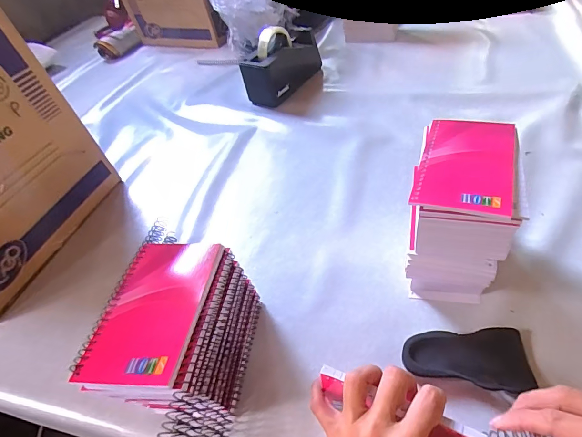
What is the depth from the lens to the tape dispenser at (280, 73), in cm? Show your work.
Edge pixels: (246, 92), (317, 47)
True size across the line of sight ≈ 18.9 cm
Size in the image = √((317 - 246)² + (92 - 47)²) = 84 px
Focal length ≈ 350 px
Depth = focal length · true size / size in the image = 350 · 18.9 / 84 = 78.7 cm
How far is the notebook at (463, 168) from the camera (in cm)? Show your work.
Edge pixels: (414, 169), (516, 169)
True size across the line of sight ≈ 9.4 cm
Size in the image = 516 - 414 = 102 px
Depth = focal length · true size / size in the image = 350 · 9.4 / 102 = 32.3 cm
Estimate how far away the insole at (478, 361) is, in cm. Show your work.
Edge pixels: (401, 353), (536, 380)
True size across the line of sight ≈ 13.7 cm
Size in the image = √((536 - 401)² + (380 - 353)²) = 138 px
Depth = focal length · true size / size in the image = 350 · 13.7 / 138 = 34.7 cm
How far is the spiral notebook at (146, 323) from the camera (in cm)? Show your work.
Edge pixels: (69, 381), (222, 246)
True size across the line of sight ≈ 17.6 cm
Size in the image = √((222 - 69)² + (381 - 246)²) = 204 px
Depth = focal length · true size / size in the image = 350 · 17.6 / 204 = 30.2 cm
